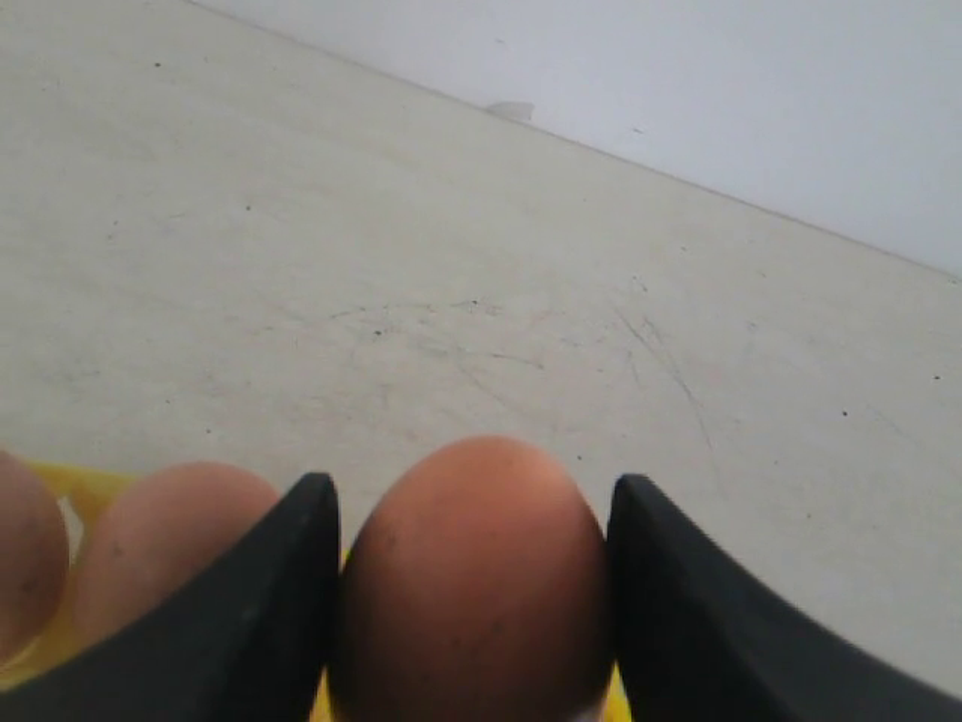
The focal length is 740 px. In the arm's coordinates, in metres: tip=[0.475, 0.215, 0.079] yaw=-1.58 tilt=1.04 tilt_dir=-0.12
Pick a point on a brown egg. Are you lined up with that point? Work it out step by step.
Brown egg: pixel (472, 585)
Where the gripper would land if it went straight down: (474, 526)
Error right in the image ≈ -0.003 m
Error up in the image ≈ -0.016 m
Image right, in the arm's axes = (cos(yaw), sin(yaw)) = (cos(-1.58), sin(-1.58)) = (-0.009, -1.000)
Image up, in the arm's axes = (-sin(yaw), cos(yaw)) = (1.000, -0.009)
Move = error right × image right + error up × image up = -0.003 × (-0.009, -1.000) + (-0.016) × (1.000, -0.009) = (-0.016, 0.003) m
Target = tip + move = (0.475, 0.215) + (-0.016, 0.003) = (0.459, 0.218) m
Length of the move = √((-0.016)² + 0.003²) = 0.016 m
Lined up (within 0.02 m)? 0.016 < 0.02, so yes
